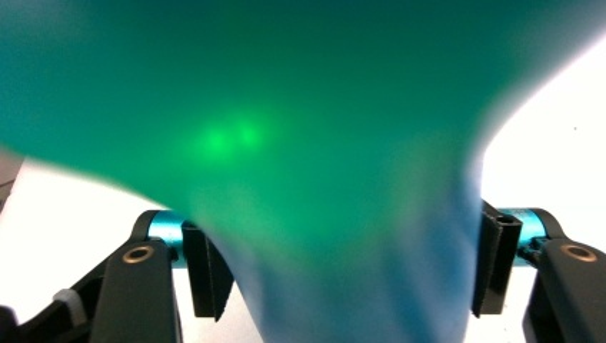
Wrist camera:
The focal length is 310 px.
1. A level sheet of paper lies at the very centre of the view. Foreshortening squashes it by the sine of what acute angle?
around 44°
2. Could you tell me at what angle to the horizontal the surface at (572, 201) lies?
around 0°
